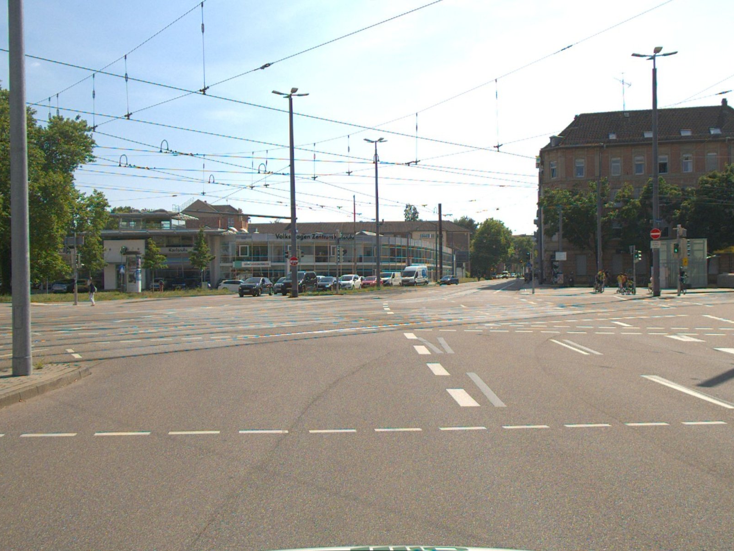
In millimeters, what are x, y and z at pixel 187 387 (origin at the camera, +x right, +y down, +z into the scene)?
(-2543, 1516, 10540)

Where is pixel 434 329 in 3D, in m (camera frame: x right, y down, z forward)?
(1.87, 1.42, 20.52)

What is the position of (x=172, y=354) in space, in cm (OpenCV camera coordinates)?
(-383, 149, 1462)

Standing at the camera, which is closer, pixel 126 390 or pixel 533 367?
pixel 126 390

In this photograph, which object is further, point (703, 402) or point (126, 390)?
point (126, 390)

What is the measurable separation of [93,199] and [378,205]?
93.9 feet

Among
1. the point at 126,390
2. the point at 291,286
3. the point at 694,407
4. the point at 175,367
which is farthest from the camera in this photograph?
the point at 291,286

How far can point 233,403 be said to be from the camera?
925cm

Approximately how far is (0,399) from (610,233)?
76.9m

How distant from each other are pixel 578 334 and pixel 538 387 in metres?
9.07

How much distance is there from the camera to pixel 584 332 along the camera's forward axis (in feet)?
65.2

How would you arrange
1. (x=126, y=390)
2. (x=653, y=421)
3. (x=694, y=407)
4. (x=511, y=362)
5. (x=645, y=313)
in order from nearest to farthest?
1. (x=653, y=421)
2. (x=694, y=407)
3. (x=126, y=390)
4. (x=511, y=362)
5. (x=645, y=313)

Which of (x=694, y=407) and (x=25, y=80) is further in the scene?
(x=25, y=80)

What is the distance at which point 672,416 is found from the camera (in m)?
8.62

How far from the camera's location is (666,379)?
38.1 feet

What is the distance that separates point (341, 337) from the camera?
1808cm

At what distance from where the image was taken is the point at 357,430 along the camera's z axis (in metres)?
7.81

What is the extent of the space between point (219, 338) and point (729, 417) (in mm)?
12692

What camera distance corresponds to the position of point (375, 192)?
73726mm

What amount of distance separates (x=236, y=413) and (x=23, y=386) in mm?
3129

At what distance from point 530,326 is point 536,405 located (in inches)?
494

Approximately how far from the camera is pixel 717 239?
253ft

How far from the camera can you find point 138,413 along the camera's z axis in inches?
340
